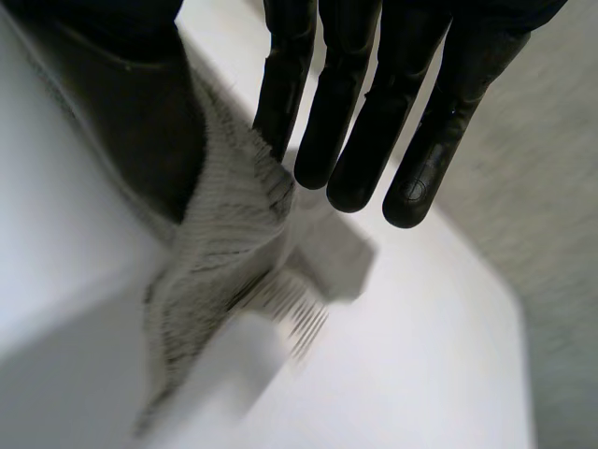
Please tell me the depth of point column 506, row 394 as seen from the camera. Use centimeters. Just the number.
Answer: 44.6
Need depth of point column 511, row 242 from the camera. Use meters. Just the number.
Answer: 0.647
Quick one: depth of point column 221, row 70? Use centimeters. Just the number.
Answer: 47.3
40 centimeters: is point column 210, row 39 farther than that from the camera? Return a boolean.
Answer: True
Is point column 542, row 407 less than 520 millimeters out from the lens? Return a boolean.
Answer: False
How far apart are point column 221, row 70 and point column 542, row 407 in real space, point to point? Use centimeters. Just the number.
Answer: 84.2
